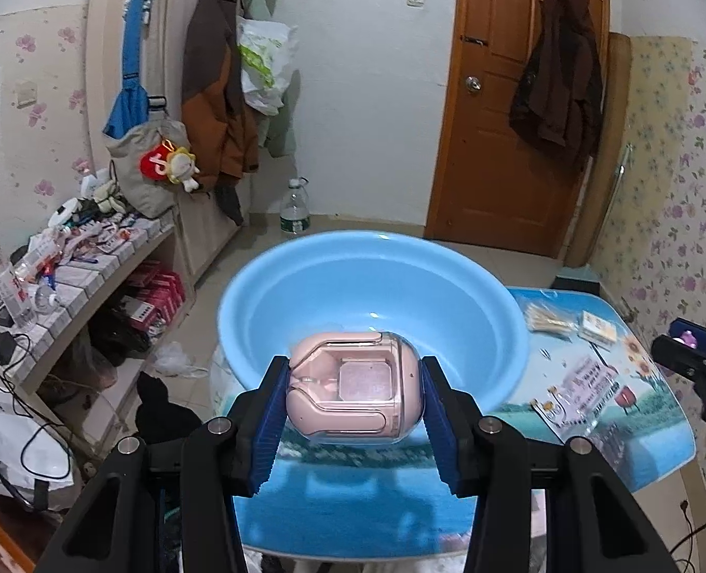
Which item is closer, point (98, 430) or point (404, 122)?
point (98, 430)

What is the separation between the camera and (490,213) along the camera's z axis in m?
1.624

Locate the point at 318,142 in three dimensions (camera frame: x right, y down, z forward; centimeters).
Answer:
(-17.3, -73.2, 150.0)

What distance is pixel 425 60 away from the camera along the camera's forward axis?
1.205 metres

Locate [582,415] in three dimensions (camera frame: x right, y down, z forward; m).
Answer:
(0.245, 0.140, 0.256)

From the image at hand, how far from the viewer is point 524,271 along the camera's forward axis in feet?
5.161

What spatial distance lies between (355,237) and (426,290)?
9.9 centimetres

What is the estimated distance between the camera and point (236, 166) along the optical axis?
101.0cm

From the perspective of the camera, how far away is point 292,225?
5.238 feet

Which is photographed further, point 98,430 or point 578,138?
point 578,138

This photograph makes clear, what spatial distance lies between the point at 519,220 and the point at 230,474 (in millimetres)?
1899

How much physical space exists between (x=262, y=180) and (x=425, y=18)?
1.208 metres

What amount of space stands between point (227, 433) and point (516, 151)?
1762 millimetres

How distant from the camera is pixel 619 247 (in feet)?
3.991

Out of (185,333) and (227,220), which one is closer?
(185,333)

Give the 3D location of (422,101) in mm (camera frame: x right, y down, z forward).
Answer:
(335, -894, 1331)

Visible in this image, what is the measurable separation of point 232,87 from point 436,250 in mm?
875

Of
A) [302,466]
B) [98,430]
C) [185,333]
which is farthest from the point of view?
[185,333]

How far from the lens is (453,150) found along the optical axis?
1450 millimetres

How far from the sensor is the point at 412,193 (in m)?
1.628

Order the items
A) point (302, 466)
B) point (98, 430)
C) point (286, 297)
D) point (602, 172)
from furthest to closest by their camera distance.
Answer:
point (602, 172)
point (98, 430)
point (286, 297)
point (302, 466)

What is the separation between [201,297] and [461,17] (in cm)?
175.1

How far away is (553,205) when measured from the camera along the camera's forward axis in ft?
5.055
